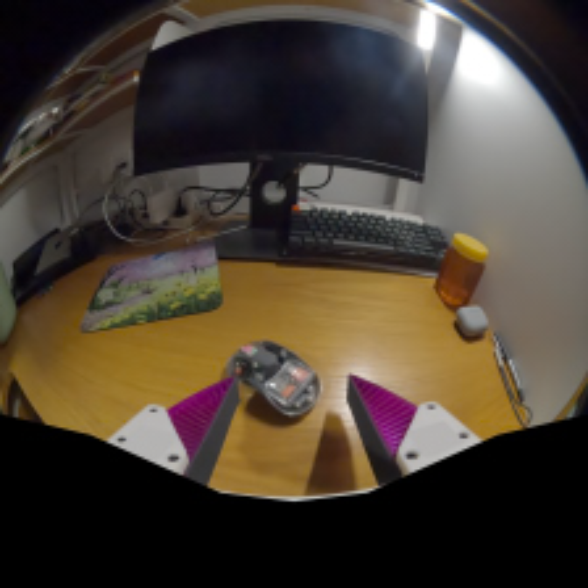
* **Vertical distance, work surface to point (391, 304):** 0.0 cm
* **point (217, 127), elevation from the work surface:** 24.7 cm
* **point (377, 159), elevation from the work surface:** 20.2 cm
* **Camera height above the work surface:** 21.5 cm
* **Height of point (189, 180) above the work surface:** 11.8 cm
